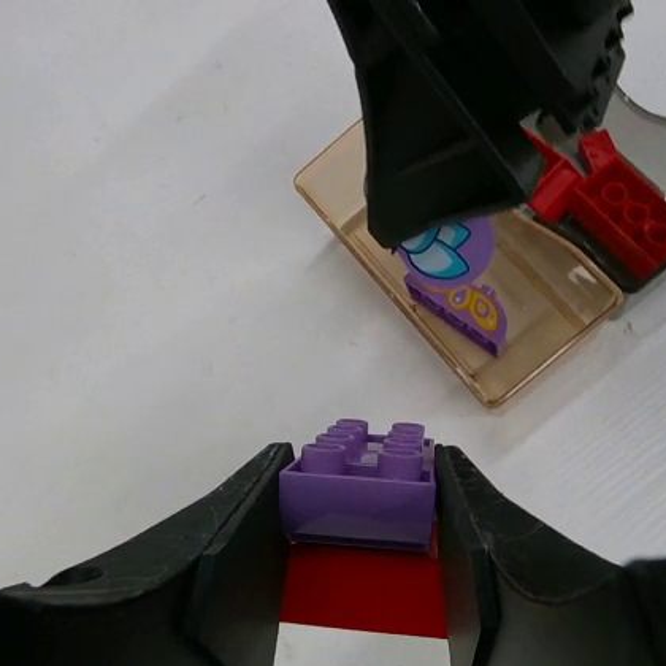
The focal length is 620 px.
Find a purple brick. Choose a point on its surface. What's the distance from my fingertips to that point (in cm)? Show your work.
Where the fingertips would meet: at (360, 457), depth ≈ 14.9 cm
Purple brick: at (360, 487), depth ≈ 12.3 cm
Ahead = object depth - fingertip depth = 12.3 - 14.9 = -2.6 cm
Right of the fingertips ≈ 0.1 cm
Down from the fingertips ≈ 0.3 cm
Straight-line distance = √(ahead² + right² + down²) = √((-2.6)² + 0.1² + 0.3²) = 2.6 cm
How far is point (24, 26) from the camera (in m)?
0.47
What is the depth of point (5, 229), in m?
0.44
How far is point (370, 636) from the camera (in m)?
0.34
